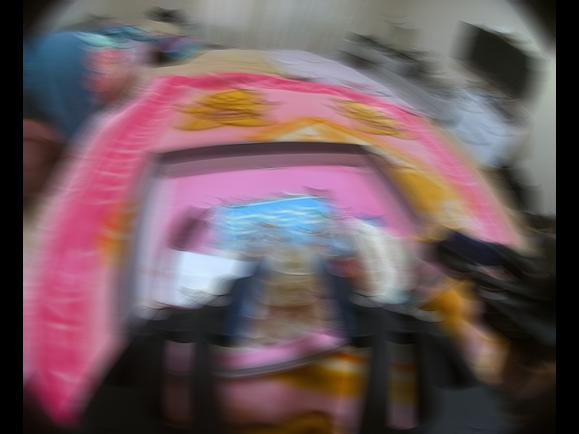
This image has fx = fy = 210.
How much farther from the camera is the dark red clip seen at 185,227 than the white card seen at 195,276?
1.5 inches
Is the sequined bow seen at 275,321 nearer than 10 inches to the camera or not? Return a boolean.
true
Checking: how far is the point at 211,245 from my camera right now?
7.0 inches
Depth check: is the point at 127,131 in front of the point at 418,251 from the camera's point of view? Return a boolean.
false
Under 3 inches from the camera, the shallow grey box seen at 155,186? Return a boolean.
false
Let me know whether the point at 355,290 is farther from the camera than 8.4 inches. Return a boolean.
false
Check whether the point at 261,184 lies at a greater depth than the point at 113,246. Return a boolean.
true
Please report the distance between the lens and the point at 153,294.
5.4 inches
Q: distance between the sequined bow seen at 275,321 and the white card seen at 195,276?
2.4 inches
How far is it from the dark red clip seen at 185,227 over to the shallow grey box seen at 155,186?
3.6 inches
